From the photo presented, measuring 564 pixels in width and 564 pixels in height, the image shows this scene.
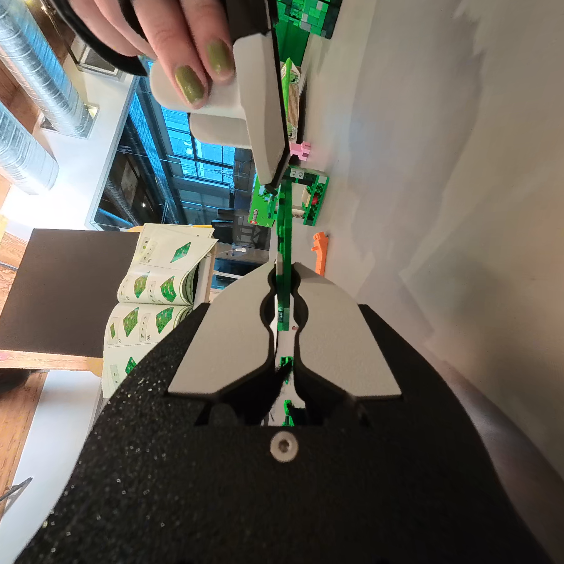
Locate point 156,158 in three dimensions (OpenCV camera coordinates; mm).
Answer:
(-2557, -2504, 4808)

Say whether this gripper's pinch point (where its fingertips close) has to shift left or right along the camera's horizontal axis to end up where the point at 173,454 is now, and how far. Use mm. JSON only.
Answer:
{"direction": "left", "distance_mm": 22}

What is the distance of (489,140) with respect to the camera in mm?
101

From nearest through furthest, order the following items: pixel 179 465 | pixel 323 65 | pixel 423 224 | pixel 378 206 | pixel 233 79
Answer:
pixel 179 465 → pixel 233 79 → pixel 423 224 → pixel 378 206 → pixel 323 65

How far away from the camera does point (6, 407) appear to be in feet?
9.50

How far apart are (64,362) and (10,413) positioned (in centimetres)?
174.1

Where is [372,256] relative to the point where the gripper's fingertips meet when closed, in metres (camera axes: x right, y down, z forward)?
(0.067, -0.010, 0.031)

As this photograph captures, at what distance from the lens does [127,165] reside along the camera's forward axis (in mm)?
4240

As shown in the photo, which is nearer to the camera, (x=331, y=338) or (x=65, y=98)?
(x=331, y=338)

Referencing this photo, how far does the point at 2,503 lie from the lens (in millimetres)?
2725

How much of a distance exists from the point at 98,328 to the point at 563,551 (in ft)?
2.10

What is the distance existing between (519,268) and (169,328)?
46.2 centimetres

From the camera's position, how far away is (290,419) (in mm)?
295

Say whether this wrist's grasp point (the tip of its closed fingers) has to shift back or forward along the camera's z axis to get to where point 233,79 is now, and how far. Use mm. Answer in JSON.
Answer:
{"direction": "back", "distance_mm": 39}

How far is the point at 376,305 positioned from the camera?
16.4 centimetres

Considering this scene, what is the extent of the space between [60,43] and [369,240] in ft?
15.42

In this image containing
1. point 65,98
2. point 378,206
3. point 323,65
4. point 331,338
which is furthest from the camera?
point 65,98

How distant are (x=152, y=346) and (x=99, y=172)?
3166 millimetres

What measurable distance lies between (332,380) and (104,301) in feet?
1.98

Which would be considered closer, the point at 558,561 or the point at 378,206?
the point at 558,561

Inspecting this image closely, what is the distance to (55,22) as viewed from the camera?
2528 mm

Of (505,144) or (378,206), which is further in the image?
(378,206)

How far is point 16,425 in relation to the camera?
2.88m

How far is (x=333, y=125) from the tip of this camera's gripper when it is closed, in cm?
25.1

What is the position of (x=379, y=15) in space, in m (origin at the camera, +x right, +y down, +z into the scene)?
(0.088, -0.241, 0.214)

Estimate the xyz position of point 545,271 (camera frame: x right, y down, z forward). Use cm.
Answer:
(8.6, -0.3, 7.7)

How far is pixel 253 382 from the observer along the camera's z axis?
0.224 feet
